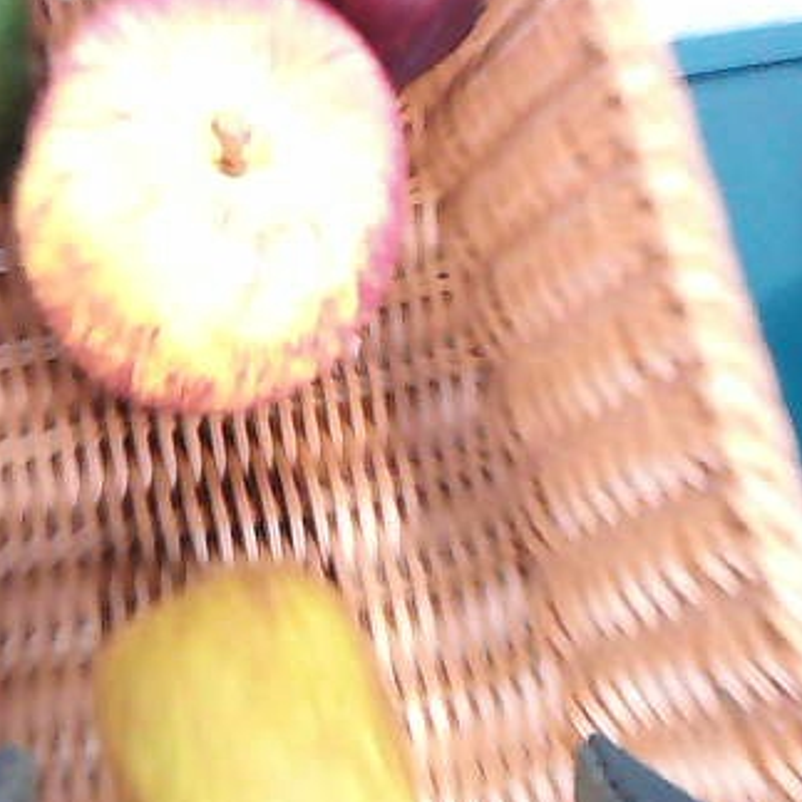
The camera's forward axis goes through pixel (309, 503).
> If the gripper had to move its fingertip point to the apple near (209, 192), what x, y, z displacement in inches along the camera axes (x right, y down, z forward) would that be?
(-0.7, -3.2, 2.4)
